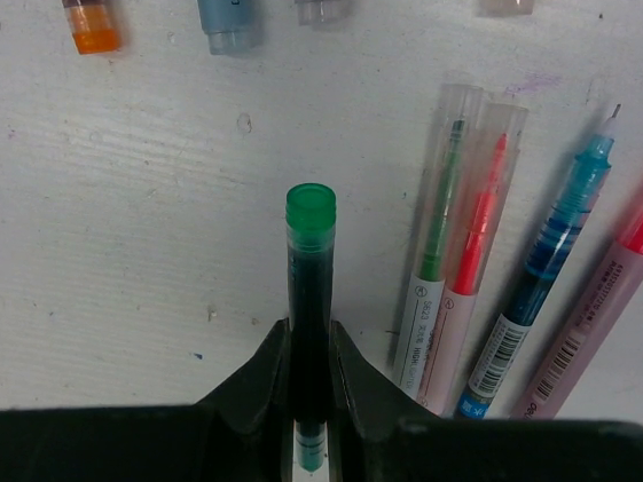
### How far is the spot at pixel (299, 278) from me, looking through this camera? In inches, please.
about 4.2 in

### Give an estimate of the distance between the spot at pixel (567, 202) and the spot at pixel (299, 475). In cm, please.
about 14.5 cm

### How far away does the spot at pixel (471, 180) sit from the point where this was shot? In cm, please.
about 11.8 cm

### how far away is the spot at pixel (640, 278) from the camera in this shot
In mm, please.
about 125 mm

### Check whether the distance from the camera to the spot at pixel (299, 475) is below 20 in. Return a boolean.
true

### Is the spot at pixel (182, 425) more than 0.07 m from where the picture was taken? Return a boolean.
false

